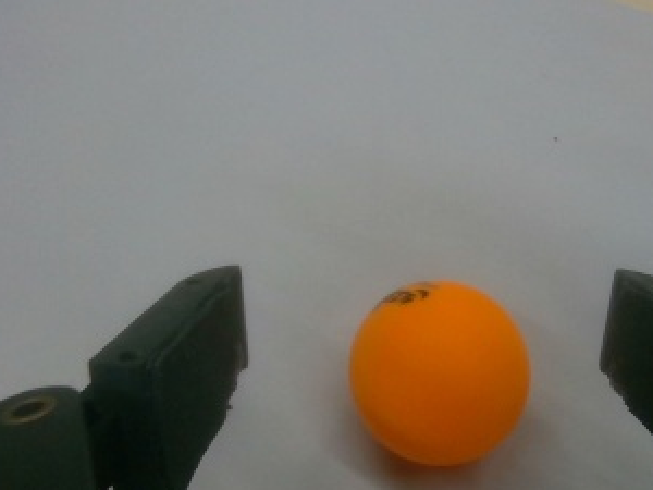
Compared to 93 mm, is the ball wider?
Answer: No
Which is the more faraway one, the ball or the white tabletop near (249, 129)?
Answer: The white tabletop
